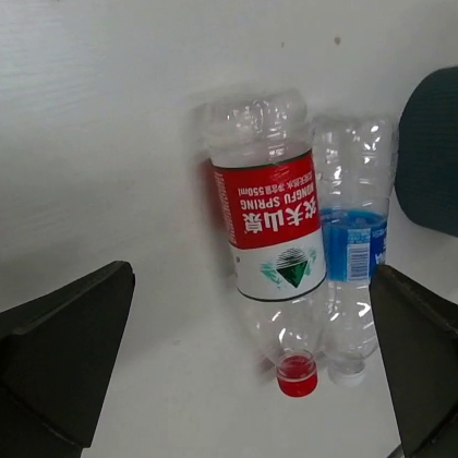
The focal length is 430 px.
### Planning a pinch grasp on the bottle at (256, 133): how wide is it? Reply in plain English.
Maybe 59 mm.

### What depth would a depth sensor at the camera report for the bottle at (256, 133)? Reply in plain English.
Its depth is about 241 mm.

